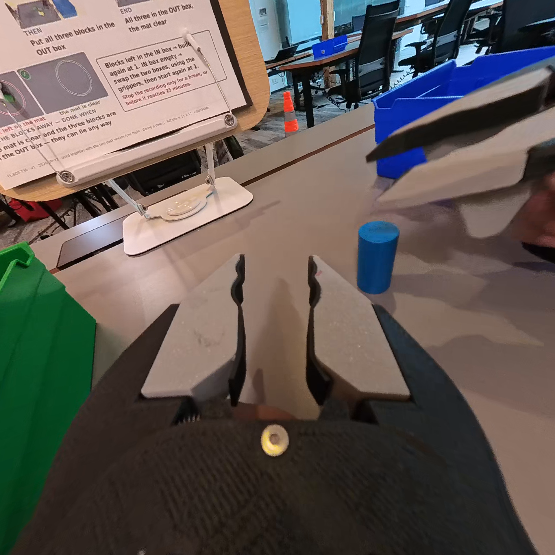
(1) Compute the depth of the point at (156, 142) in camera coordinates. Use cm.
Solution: 26.5
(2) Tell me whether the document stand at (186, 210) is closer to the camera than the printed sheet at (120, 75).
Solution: No.
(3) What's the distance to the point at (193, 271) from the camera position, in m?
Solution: 0.296
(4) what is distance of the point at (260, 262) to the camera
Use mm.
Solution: 282
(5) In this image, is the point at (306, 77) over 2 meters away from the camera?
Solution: Yes.
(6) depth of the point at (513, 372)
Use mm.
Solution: 150
